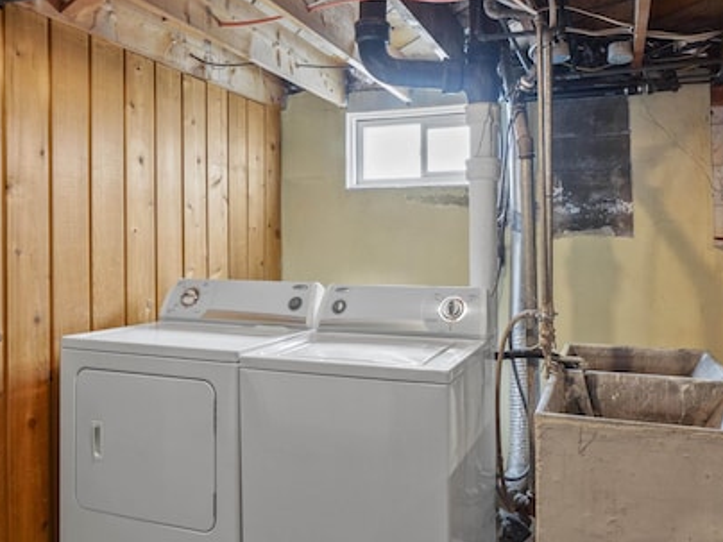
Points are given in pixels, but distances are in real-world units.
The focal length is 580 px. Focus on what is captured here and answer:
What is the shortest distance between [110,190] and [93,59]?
0.49 metres

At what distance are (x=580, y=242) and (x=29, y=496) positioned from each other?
255 cm

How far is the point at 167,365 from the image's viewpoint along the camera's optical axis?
77.2 inches

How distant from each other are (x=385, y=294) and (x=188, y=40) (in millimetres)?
1555

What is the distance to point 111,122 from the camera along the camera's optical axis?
2410 mm

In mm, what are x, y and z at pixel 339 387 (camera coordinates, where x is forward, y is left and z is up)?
(1715, 63, -346)

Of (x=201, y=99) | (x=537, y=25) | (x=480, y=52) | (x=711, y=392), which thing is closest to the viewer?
(x=711, y=392)

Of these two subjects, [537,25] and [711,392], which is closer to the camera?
[711,392]

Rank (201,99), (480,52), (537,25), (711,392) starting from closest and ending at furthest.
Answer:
(711,392), (537,25), (480,52), (201,99)

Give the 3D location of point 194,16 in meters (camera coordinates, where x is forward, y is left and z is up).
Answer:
(2.37, 0.65, 0.99)

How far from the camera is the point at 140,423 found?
6.54 ft

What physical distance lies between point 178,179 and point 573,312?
2.00m

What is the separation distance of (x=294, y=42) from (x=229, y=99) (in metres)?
0.45

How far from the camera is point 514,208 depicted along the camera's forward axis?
2.79 metres

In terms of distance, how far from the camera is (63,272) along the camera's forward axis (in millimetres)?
2203

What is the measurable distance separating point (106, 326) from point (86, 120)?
0.79 meters

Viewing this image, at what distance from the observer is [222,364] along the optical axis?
74.1 inches

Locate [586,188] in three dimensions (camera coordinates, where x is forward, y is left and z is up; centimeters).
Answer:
(281, -112, 41)

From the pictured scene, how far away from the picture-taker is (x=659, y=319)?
2709mm

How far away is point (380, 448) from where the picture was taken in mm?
1664

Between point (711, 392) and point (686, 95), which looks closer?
point (711, 392)

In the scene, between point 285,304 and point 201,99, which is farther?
point 201,99

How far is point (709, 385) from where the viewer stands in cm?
167
